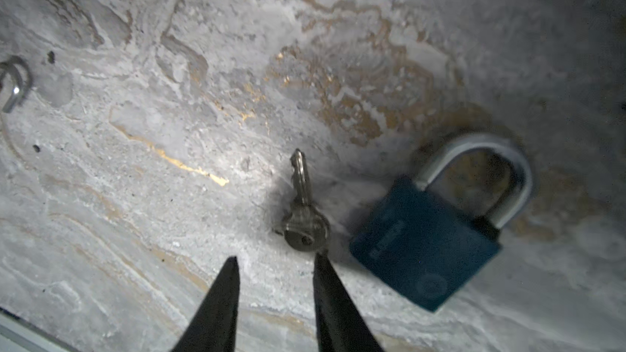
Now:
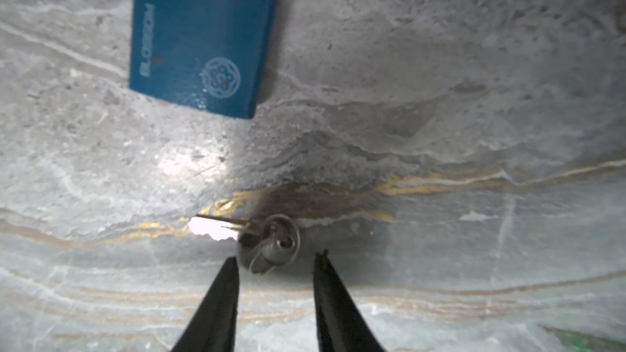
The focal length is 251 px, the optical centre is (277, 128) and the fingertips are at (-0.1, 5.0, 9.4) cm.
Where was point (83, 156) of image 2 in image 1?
[269, 255]
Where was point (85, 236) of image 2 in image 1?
[238, 303]
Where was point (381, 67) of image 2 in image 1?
[547, 307]
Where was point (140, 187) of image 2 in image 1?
[301, 293]
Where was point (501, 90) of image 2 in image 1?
out of view
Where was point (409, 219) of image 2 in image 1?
out of view
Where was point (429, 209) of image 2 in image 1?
out of view
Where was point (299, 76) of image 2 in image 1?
[473, 284]
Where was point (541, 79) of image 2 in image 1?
out of view
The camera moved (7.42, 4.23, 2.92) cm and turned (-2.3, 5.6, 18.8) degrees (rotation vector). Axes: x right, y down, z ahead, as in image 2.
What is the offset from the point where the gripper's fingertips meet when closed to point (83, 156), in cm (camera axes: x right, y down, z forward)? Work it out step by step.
In image 1: (269, 255)
Lens distortion: small
Corrected for the turn = (269, 255) rotated by (2.3, -5.6, -18.8) degrees = (284, 243)
Shift in x = 284 - 83 = 201 px
Pixels from centre = 284 - 277 = 7 px
Depth = (focal length * move right - pixels from centre * move ahead) / shift = (251 * 7.42 - 7 * 2.92) / 201 = (1862.42 - 20.44) / 201 = 1841.98 / 201 = 9.2 cm
Right of the camera = (x - centre x) * depth / focal length = (83 - 277) * 9.2 / 251 = -7.1 cm
Down from the camera = (y - centre y) * depth / focal length = (156 - 128) * 9.2 / 251 = 1.0 cm
Offset = (right, down, depth) - fingertips = (-7.1, 1.0, 9.2) - (-0.1, 5.0, 9.4) = (-7.0, -4.0, -0.2) cm
Between the fingers? no
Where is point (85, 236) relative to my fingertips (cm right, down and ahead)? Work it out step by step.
In image 1: (238, 303)
Lens distortion: small
Corrected for the turn = (238, 303) rotated by (2.3, -5.6, -18.8) degrees = (271, 297)
Shift in x = 271 - 85 = 186 px
Pixels from centre = 271 - 277 = -6 px
Depth = (focal length * move right - pixels from centre * move ahead) / shift = (251 * 7.42 - (-6) * 2.92) / 186 = (1862.42 - (-17.52)) / 186 = 1879.94 / 186 = 10.1 cm
Right of the camera ≈ -7.7 cm
Down from the camera ≈ 4.1 cm
Offset = (right, down, depth) - fingertips = (-7.7, 4.1, 10.1) - (-0.1, 5.0, 9.4) = (-7.6, -0.9, 0.7) cm
Between the fingers? no
